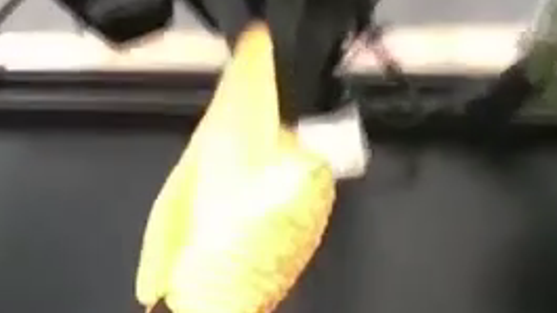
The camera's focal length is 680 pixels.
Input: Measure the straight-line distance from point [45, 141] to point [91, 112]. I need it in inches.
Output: 2.0 inches or so.
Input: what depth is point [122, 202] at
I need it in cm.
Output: Depth: 53.1 centimeters.
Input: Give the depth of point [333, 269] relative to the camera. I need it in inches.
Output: Its depth is about 18.5 inches.
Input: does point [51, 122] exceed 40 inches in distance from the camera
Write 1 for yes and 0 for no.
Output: 0
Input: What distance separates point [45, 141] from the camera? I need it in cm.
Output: Roughly 60.4 centimeters.
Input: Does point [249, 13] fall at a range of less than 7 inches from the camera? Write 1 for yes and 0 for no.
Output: 0
